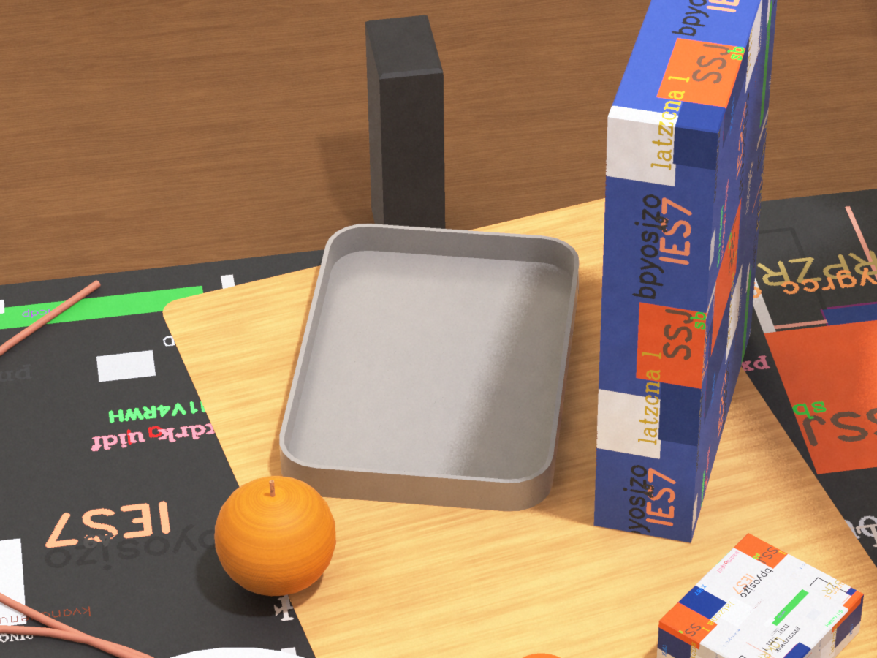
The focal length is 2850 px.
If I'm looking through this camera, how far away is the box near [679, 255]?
~1.41 metres
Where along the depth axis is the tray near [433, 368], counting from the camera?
~1.65 metres
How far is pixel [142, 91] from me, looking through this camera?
~3.45 metres
